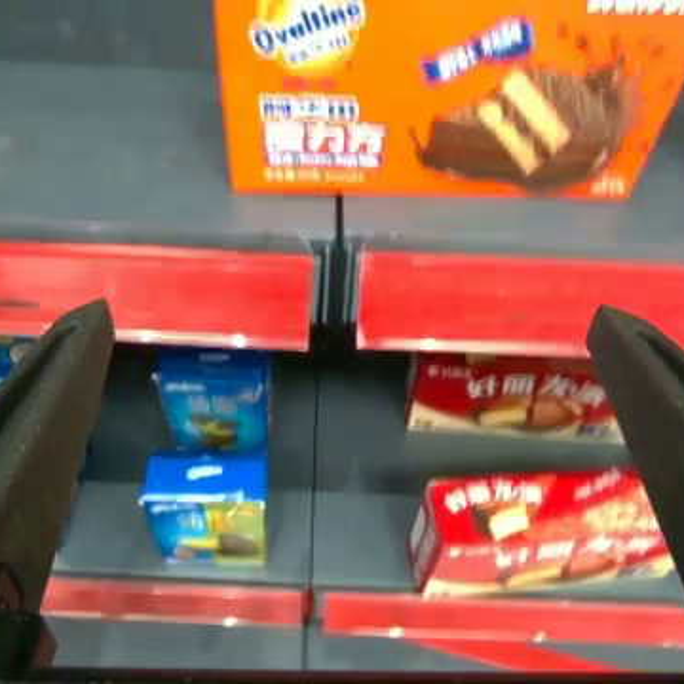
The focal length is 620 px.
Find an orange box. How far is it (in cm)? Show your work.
Pixel: (417, 95)
Edge pixels: (223, 99), (673, 99)
Apparent span = 673 - 223 = 450 px
Real span: about 17.1 cm
Depth = focal length * real span / apparent span = 620 * 17.1 / 450 = 23.6 cm
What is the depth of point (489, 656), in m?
0.619
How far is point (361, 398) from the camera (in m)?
0.653
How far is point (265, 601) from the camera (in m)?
0.533
